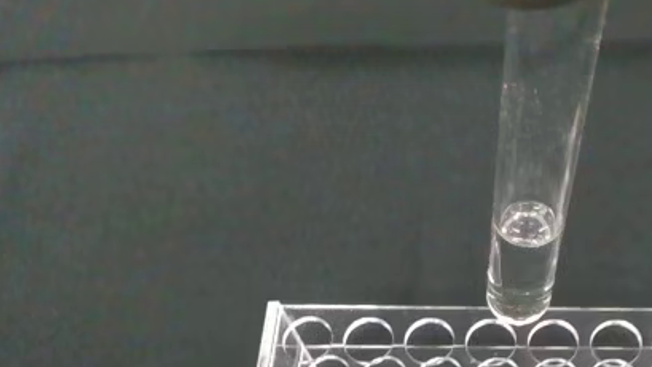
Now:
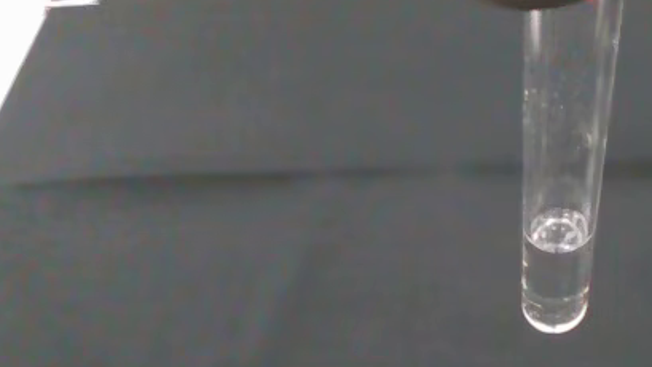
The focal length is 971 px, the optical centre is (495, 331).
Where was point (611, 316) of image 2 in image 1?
[326, 216]
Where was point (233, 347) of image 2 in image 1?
out of view
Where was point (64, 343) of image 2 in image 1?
out of view
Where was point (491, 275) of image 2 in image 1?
[198, 177]
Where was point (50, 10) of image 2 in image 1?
out of view
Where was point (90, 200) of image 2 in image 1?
out of view
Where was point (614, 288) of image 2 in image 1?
[330, 186]
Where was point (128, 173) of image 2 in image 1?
out of view
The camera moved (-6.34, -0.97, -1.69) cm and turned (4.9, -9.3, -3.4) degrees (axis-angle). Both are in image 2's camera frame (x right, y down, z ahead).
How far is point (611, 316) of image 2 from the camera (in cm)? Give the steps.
Match in image 1: (326, 216)
Lens distortion: small
Corrected for the turn = (326, 216) rotated by (-4.9, 9.3, 3.4) degrees = (490, 296)
Disparity in x = 490 - 611 = -121 px
Pixels from centre = 490 - 495 = -5 px
Depth = (focal length * move right - pixels from centre * move ahead) / disparity = (971 * (-6.34) - (-5) * (-1.69)) / (-121) = (-6156.14 - 8.45) / (-121) = -6164.59 / (-121) = 50.9 cm
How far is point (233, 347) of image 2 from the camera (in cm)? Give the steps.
Match in image 1: out of view, so can't triangulate
Estimated depth: about 55.1 cm
